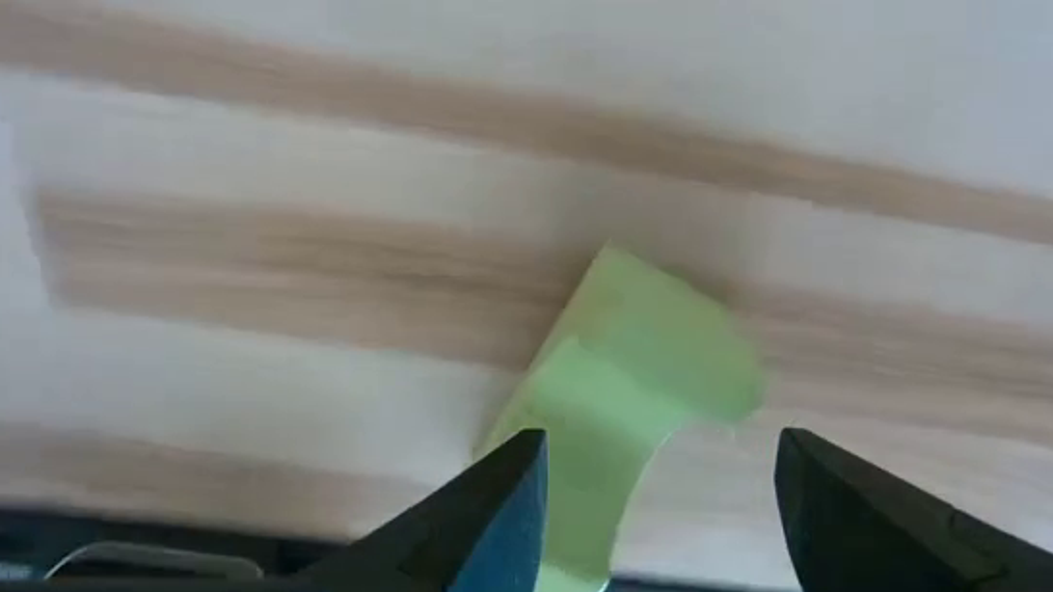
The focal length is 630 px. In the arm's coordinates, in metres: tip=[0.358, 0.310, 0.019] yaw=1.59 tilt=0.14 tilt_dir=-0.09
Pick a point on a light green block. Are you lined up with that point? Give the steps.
Light green block: pixel (625, 413)
Where the gripper would land: (660, 401)
Gap right in the image: about -0.007 m
Gap up in the image: about -0.003 m
Image right, in the arm's axes = (cos(yaw), sin(yaw)) = (cos(1.59), sin(1.59)) = (-0.019, 1.000)
Image up, in the arm's axes = (-sin(yaw), cos(yaw)) = (-1.000, -0.019)
Move = gap right * image right + gap up * image up = -0.007 * (-0.019, 1.000) + (-0.003) * (-1.000, -0.019) = (0.003, -0.007) m
New position = tip + move = (0.358, 0.310) + (0.003, -0.007) = (0.361, 0.303) m
Length of the move = sqrt(0.003^2 + (-0.007)^2) = 0.008 m
Lined up (within 0.02 m)? 0.008 < 0.02, so yes
